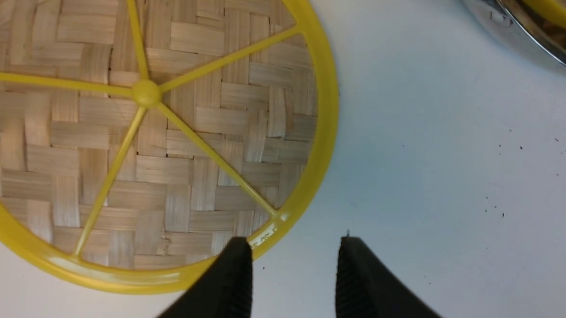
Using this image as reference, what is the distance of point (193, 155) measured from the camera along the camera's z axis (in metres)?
0.247

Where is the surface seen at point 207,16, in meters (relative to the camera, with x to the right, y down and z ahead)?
(-0.043, -0.082, 0.250)

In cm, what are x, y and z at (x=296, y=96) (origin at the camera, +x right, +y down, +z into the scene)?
(0.9, -3.8, 26.4)

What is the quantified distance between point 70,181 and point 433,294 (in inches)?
9.53

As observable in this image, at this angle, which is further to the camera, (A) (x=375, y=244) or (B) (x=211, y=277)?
(A) (x=375, y=244)

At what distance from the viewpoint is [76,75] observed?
0.776ft

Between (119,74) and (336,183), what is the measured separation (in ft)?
0.477

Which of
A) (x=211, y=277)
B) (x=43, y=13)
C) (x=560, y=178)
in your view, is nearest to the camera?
(x=211, y=277)

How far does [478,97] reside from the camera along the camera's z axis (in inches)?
11.95

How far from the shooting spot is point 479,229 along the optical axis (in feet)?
1.003

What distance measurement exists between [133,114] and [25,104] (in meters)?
0.057

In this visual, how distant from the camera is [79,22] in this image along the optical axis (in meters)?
0.239

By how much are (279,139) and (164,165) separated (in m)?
0.069

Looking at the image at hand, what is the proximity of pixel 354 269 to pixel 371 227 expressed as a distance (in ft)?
0.652

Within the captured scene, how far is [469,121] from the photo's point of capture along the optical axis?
30.3 cm

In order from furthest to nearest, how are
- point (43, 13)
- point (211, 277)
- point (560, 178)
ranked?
1. point (560, 178)
2. point (43, 13)
3. point (211, 277)

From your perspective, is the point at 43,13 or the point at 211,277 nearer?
the point at 211,277

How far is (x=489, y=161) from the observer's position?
30.7cm

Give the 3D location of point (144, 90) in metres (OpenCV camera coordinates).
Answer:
(-0.074, -0.037, 0.234)

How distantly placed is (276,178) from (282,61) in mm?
72

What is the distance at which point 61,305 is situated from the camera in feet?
0.816

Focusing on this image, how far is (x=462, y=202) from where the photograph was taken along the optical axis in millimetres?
303
